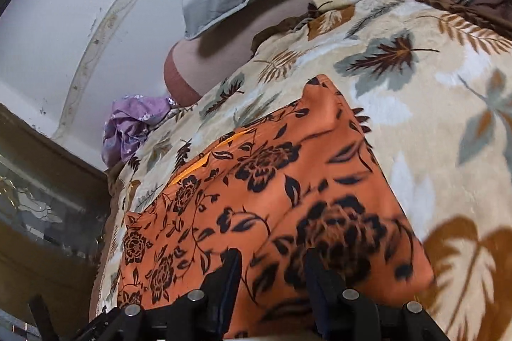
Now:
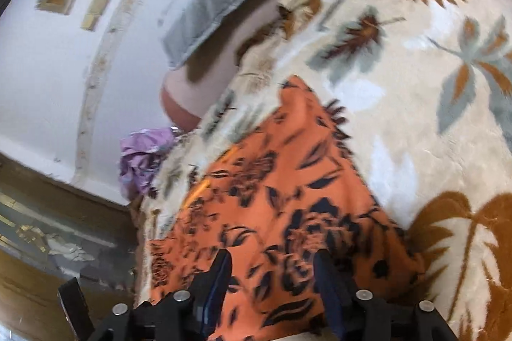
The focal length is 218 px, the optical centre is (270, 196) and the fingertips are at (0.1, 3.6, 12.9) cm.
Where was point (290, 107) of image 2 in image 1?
[317, 104]
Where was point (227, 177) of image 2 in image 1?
[231, 159]
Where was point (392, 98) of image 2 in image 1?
[418, 122]
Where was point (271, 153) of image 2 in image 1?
[289, 144]
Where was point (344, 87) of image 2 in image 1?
[371, 98]
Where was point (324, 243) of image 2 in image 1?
[343, 239]
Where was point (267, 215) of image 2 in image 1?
[281, 204]
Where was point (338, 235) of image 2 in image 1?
[360, 233]
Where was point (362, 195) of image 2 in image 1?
[390, 199]
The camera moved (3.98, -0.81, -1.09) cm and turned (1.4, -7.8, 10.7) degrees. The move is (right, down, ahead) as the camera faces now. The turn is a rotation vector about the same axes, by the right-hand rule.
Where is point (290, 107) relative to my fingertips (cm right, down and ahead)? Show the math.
Match in image 1: (317, 104)
Lens distortion: small
With the camera's turn undone = (317, 104) rotated by (-1.4, 7.8, -10.7) degrees = (330, 97)
Disparity in x = 330 - 290 = 40 px
Pixels from centre = 330 - 270 = 60 px
Depth = (focal length × move right - pixels from centre × move ahead) / disparity = (218 × 3.98 - 60 × (-1.09)) / 40 = (867.64 - (-65.4)) / 40 = 933.04 / 40 = 23.3 cm
Right of the camera ≈ 2.2 cm
Down from the camera ≈ -10.1 cm
Offset = (right, down, depth) - fingertips = (2.2, -10.1, 23.3) - (0.1, 3.6, 12.9) = (2.1, -13.7, 10.4) cm
Would closing now pinch that exact spot? no
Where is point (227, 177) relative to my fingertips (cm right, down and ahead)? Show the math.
Match in image 1: (231, 159)
Lens distortion: small
With the camera's turn undone = (231, 159) rotated by (-1.4, 7.8, -10.7) degrees = (255, 170)
Disparity in x = 255 - 227 = 28 px
Pixels from centre = 255 - 270 = -15 px
Depth = (focal length × move right - pixels from centre × move ahead) / disparity = (218 × 3.98 - (-15) × (-1.09)) / 28 = (867.64 - 16.35) / 28 = 851.29 / 28 = 30.4 cm
Right of the camera = (x - centre x) × depth / focal length = (227 - 270) × 30.4 / 218 = -6.0 cm
Down from the camera = (y - centre y) × depth / focal length = (177 - 196) × 30.4 / 218 = -2.6 cm
Offset = (right, down, depth) - fingertips = (-6.0, -2.6, 30.4) - (0.1, 3.6, 12.9) = (-6.1, -6.2, 17.5) cm
Would closing now pinch that exact spot? no
